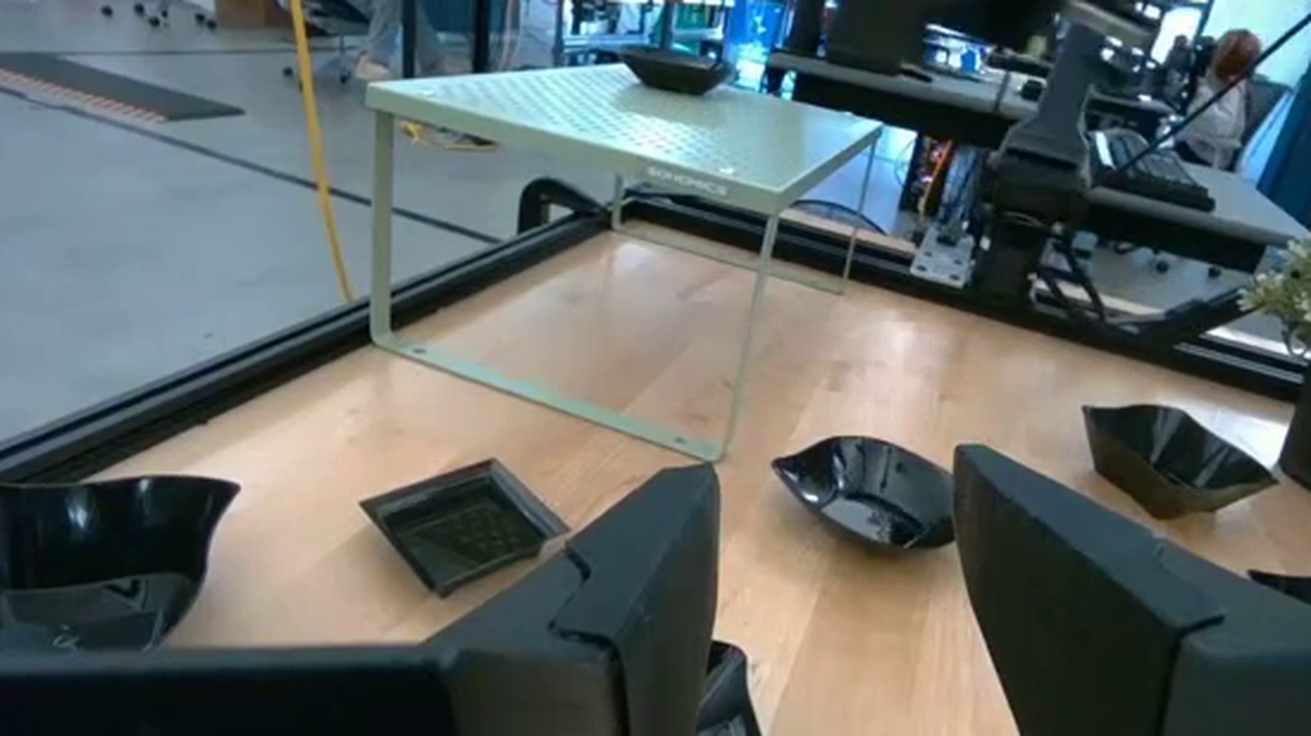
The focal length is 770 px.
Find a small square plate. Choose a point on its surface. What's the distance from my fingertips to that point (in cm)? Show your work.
Where the fingertips would meet: pixel (828, 473), depth ≈ 11.0 cm
Small square plate: pixel (468, 522), depth ≈ 32.6 cm
Ahead = object depth − fingertip depth = 32.6 − 11.0 = 21.6 cm
Right of the fingertips ≈ -13.2 cm
Down from the fingertips ≈ 5.9 cm
Straight-line distance = √(ahead² + right² + down²) = √(21.6² + (-13.2)² + 5.9²) = 26.0 cm
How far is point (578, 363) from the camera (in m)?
0.487
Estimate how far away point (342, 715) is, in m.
0.036
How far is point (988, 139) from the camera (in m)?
1.055
